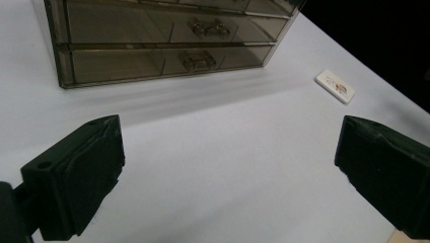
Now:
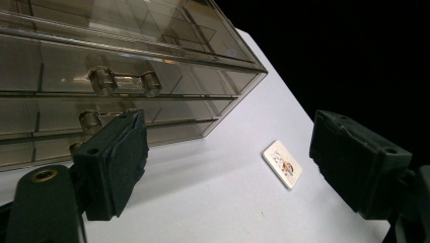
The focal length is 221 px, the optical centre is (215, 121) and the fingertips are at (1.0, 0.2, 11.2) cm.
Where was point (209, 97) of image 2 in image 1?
[268, 17]
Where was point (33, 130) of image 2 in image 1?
[166, 41]
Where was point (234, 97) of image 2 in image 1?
[287, 19]
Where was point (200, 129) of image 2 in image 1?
[261, 56]
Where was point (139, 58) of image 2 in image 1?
out of view
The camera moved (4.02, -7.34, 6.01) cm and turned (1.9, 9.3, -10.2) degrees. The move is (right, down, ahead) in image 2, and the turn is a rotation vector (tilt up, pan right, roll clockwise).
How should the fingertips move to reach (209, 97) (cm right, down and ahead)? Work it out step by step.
In image 1: (268, 17)
Lens distortion: small
Corrected for the turn = (268, 17) rotated by (-1.9, -9.3, 10.2) degrees = (247, 36)
Disparity in y = 36 - 97 = -61 px
Pixels from centre = 36 - 121 = -85 px
Depth = (focal length · move down - pixels from centre · move ahead) / disparity = (221 · (-7.34) - (-85) · 6.01) / (-61) = (-1622.14 - (-510.85)) / (-61) = -1111.29 / (-61) = 18.2 cm
Right of the camera = (x - centre x) · depth / focal length = (209 - 215) · 18.2 / 221 = -0.5 cm
Down from the camera = (y - centre y) · depth / focal length = (97 - 121) · 18.2 / 221 = -2.0 cm
From the fingertips = (right, down, depth) - fingertips = (-0.5, -2.0, 18.2) - (1.0, 0.2, 11.2) = (-1.5, -2.2, 7.0) cm
Would closing now pinch that exact spot? no
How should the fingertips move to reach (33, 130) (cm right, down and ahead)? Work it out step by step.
In image 1: (166, 41)
Lens distortion: small
Corrected for the turn = (166, 41) rotated by (-1.9, -9.3, 10.2) degrees = (143, 35)
Disparity in x = 143 - 33 = 110 px
Pixels from centre = 143 - 215 = -72 px
Depth = (focal length · move right - pixels from centre · move ahead) / disparity = (221 · 4.02 - (-72) · 6.01) / 110 = (888.42 - (-432.72)) / 110 = 1321.14 / 110 = 12.0 cm
Right of the camera = (x - centre x) · depth / focal length = (33 - 215) · 12.0 / 221 = -9.9 cm
Down from the camera = (y - centre y) · depth / focal length = (130 - 121) · 12.0 / 221 = 0.5 cm
From the fingertips = (right, down, depth) - fingertips = (-9.9, 0.5, 12.0) - (1.0, 0.2, 11.2) = (-10.9, 0.3, 0.8) cm
Would closing now pinch that exact spot? no
